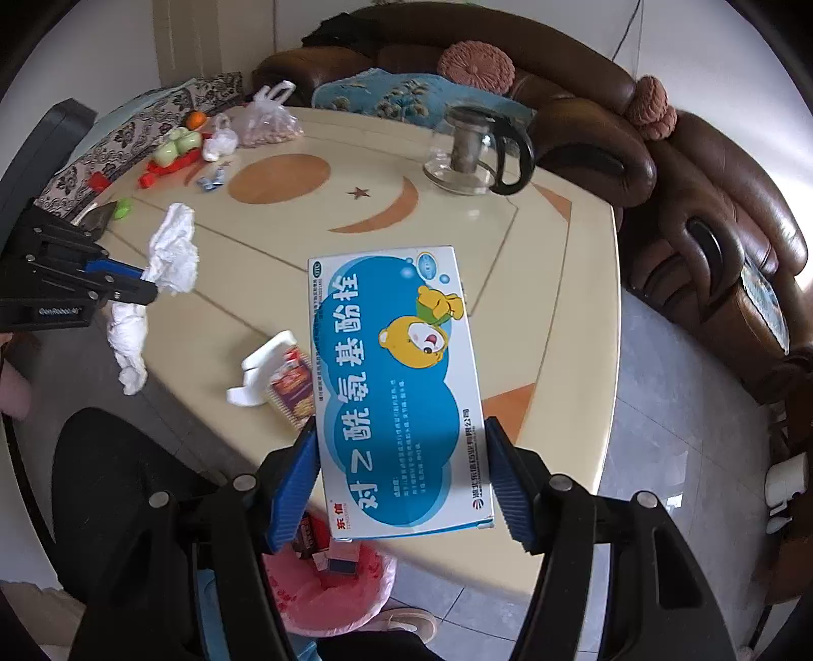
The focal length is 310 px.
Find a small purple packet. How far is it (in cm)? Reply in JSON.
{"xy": [292, 392], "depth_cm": 27.5}
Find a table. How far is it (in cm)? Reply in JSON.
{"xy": [569, 305], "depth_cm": 39.1}
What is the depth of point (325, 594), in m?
0.441
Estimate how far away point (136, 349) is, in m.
0.167
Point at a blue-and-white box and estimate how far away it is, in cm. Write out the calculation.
Pixel: (402, 392)
Edge pixels: (315, 404), (477, 382)
Apparent span = sqrt((477 - 315)^2 + (404 - 382)^2) = 163 px
Actual span: about 5.8 cm
Depth = focal length * actual span / apparent span = 310 * 5.8 / 163 = 11.0 cm
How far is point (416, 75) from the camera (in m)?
1.050
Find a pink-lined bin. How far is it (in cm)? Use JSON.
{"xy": [331, 595], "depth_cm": 43.6}
